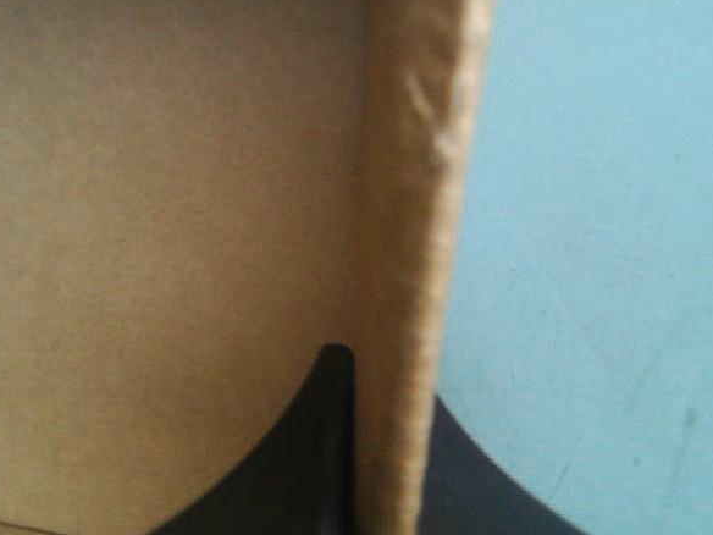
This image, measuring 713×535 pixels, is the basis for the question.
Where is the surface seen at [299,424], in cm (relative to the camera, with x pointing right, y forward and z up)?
(-0.8, 9.0, -2.3)

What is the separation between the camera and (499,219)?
1.076ft

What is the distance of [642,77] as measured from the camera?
33.7 centimetres

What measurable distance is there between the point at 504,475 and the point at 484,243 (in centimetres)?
25.6

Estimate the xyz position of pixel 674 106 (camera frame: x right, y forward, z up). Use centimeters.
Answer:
(17.8, 33.6, 9.0)

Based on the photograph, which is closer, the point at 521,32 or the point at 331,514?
the point at 331,514

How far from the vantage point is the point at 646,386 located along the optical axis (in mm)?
320

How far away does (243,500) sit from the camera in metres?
0.07

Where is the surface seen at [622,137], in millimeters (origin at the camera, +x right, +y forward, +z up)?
(148, 333, 72)

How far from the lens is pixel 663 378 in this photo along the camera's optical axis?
0.32 metres

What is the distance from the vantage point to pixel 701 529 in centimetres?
31.3

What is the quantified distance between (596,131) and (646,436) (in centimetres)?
16.4

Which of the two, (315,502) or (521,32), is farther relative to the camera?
(521,32)

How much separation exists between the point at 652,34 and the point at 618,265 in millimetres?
136

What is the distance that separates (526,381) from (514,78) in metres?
0.17

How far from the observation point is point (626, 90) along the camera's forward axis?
1.104 feet

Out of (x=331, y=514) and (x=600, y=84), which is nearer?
(x=331, y=514)

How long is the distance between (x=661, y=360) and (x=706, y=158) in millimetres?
115

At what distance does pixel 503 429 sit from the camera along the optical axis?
317 millimetres

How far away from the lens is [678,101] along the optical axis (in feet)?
1.10
